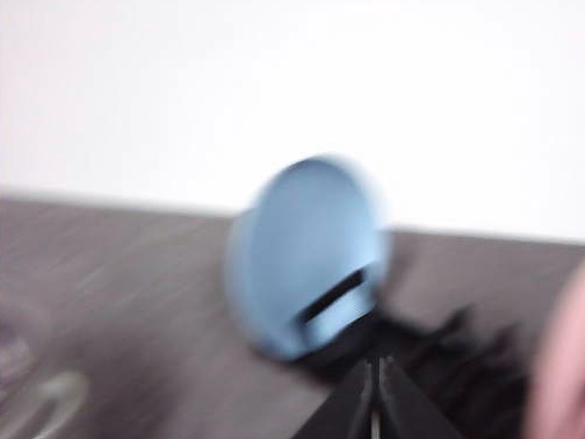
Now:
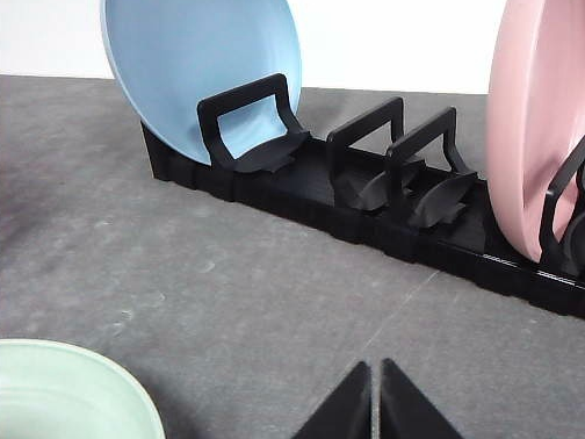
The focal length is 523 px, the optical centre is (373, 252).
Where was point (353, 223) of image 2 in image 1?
hidden
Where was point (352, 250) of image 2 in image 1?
out of view
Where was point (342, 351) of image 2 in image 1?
out of view
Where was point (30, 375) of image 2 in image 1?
out of view
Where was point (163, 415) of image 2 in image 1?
out of view
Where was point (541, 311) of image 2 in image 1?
out of view
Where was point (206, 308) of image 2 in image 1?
out of view
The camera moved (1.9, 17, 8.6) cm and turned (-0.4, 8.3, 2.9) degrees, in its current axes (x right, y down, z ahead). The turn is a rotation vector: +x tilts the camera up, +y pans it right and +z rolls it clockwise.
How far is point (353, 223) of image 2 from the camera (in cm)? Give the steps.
Match in image 1: hidden, so can't triangulate
Estimated depth ≈ 37.7 cm
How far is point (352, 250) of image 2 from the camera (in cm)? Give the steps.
Match in image 1: out of view, so can't triangulate
Estimated depth ≈ 38.0 cm
